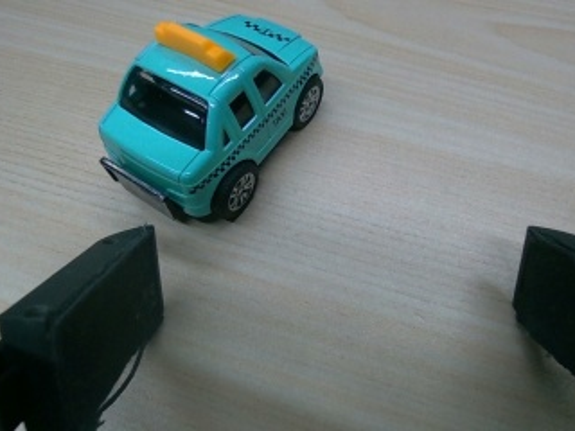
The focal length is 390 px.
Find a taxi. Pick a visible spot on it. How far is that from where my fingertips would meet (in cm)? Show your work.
Where the fingertips would meet: pixel (333, 238), depth ≈ 11.2 cm
Taxi: pixel (211, 115), depth ≈ 8.9 cm
Ahead = object depth - fingertip depth = 8.9 - 11.2 = -2.3 cm
Right of the fingertips ≈ -3.0 cm
Down from the fingertips ≈ -2.9 cm
Straight-line distance = √(ahead² + right² + down²) = √((-2.3)² + (-3.0)² + (-2.9)²) = 4.8 cm
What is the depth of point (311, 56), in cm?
11.2
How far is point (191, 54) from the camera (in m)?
0.091
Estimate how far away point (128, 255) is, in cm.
7.0
